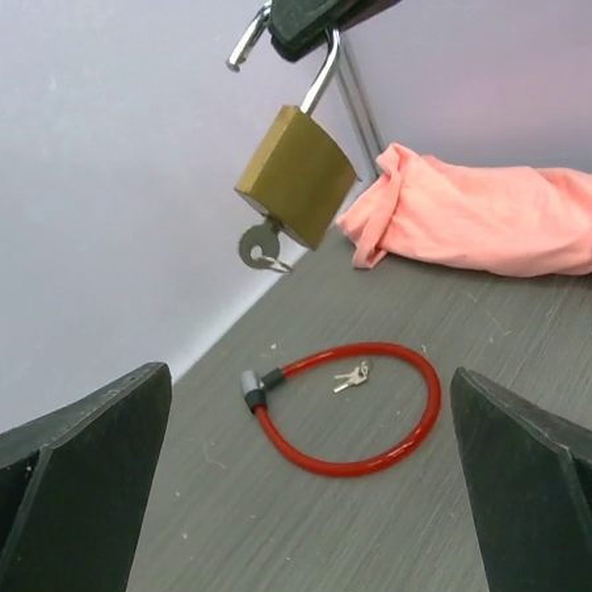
the padlock located at <297, 180> sideways distance from gripper: left 0.5 centimeters
the padlock located at <297, 180> forward offset from the fingertips along the tool axis: 7.3 centimeters
